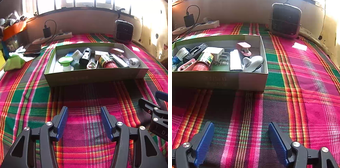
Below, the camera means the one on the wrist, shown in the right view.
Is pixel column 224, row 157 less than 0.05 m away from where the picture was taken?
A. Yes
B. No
B
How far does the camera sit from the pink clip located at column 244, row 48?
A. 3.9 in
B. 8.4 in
B
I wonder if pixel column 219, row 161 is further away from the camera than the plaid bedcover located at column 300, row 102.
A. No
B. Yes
A
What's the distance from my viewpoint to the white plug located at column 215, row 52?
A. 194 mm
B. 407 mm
A
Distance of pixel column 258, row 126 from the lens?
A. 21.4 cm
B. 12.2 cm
B
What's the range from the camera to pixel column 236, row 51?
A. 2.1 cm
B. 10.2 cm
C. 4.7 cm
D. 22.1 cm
D
